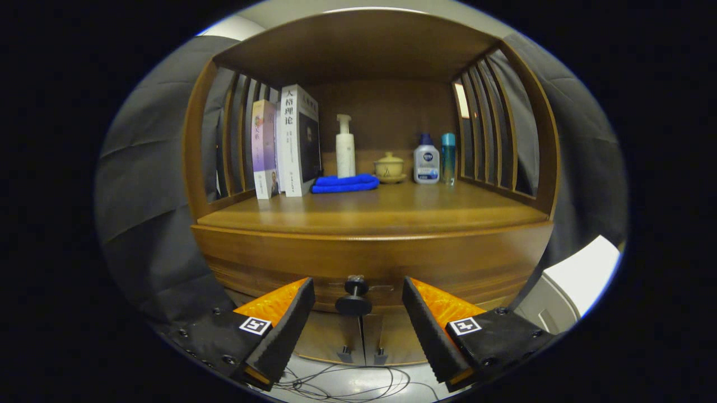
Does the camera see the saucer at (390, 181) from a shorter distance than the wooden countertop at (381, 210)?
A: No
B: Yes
A: No
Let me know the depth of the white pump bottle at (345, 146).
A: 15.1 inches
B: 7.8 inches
A: 15.1 inches
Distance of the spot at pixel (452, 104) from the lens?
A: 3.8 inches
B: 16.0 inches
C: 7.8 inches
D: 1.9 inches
B: 16.0 inches
